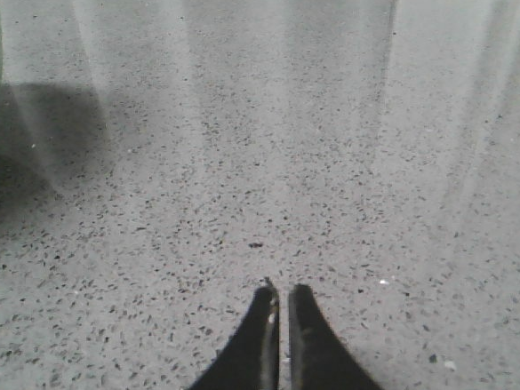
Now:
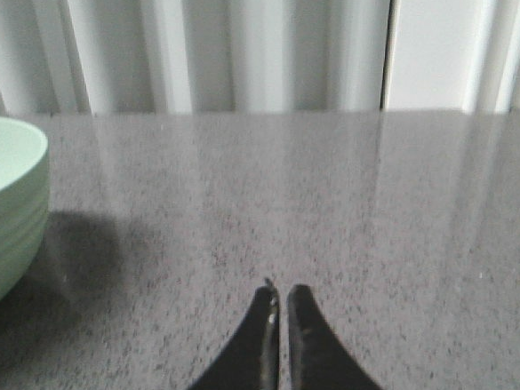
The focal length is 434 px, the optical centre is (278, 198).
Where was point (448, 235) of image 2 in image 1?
[473, 101]
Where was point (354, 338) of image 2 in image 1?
[364, 198]
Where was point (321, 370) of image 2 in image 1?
on the gripper
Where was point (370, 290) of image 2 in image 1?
[383, 153]
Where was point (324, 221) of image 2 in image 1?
[330, 90]
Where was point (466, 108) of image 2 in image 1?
out of view
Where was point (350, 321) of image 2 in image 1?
[360, 182]
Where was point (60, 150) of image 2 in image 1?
[31, 27]
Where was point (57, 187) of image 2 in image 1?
[27, 61]
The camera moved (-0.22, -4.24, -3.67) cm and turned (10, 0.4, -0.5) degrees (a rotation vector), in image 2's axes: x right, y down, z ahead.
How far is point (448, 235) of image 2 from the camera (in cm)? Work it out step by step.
Same point in image 1: (473, 101)
Lens distortion: small
Without the rotation = (473, 101) rotated by (-10, -0.4, 0.5) degrees = (465, 180)
Shift in y = 180 - 235 = -55 px
Pixels from centre = 180 - 198 = -18 px
Depth = (focal length · move down - pixels from centre · move ahead) / shift = (434 · (-4.24) - (-18) · (-3.67)) / (-55) = (-1840.16 - 66.06) / (-55) = -1906.22 / (-55) = 34.7 cm
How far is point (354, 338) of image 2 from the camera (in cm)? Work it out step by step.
Same point in image 1: (364, 198)
Lens distortion: small
Without the rotation = (364, 198) rotated by (-10, -0.4, 0.5) degrees = (362, 275)
Shift in y = 275 - 338 = -63 px
Pixels from centre = 275 - 198 = 77 px
Depth = (focal length · move down - pixels from centre · move ahead) / shift = (434 · (-4.24) - 77 · (-3.67)) / (-63) = (-1840.16 - (-282.59)) / (-63) = -1557.57 / (-63) = 24.7 cm
